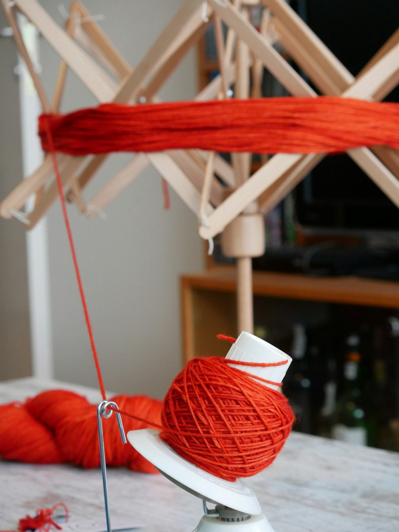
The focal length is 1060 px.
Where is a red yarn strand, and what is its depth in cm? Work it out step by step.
Pixel: (74, 259)
Opposite edges: (46, 124), (104, 399)
Size in pixels = sqrt((104 - 46)**2 + (399 - 124)**2) = 281 px
Real size ~ 29.8 cm
Distance from the camera = focal length * real size / size in pixels = 1060 * 29.8 / 281 = 112.4 cm
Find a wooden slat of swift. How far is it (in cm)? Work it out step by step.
Pixel: (248, 192)
Opposite edges: (200, 235), (297, 154)
Size in pixels = sqrt((297 - 200)**2 + (235 - 154)**2) = 126 px
Real size ~ 13.4 cm
Distance from the camera = focal length * real size / size in pixels = 1060 * 13.4 / 126 = 112.7 cm
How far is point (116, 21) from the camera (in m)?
3.27
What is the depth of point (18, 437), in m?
1.29
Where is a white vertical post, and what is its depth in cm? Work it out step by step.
Pixel: (39, 231)
Opposite edges: (26, 18), (42, 378)
Size in pixels = sqrt((42 - 26)**2 + (378 - 18)**2) = 360 px
Real size ~ 92.2 cm
Distance from the camera = focal length * real size / size in pixels = 1060 * 92.2 / 360 = 271.5 cm
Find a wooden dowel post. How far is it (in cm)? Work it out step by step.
Pixel: (245, 295)
Opposite edges: (243, 257), (247, 332)
Size in pixels = sqrt((247 - 243)**2 + (332 - 257)**2) = 75 px
Real size ~ 8.7 cm
Distance from the camera = focal length * real size / size in pixels = 1060 * 8.7 / 75 = 123.0 cm
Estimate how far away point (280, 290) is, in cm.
221.9
